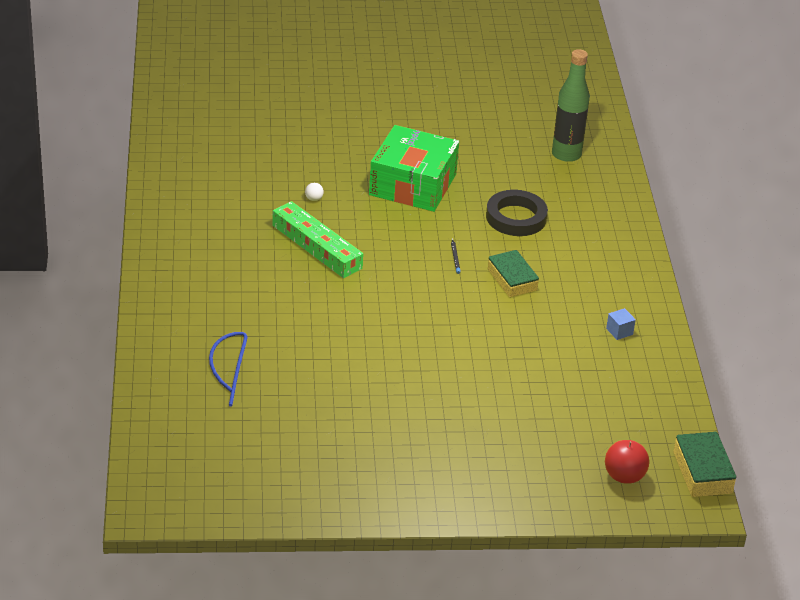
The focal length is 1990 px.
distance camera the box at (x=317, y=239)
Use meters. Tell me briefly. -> It's roughly 3.63 m from the lens.
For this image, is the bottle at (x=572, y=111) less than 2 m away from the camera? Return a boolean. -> false
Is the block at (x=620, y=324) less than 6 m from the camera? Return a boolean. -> true
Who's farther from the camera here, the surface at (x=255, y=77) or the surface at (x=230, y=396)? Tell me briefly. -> The surface at (x=255, y=77), it's more distant.
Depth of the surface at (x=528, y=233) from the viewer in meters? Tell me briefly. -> Looks like 3.73 m.
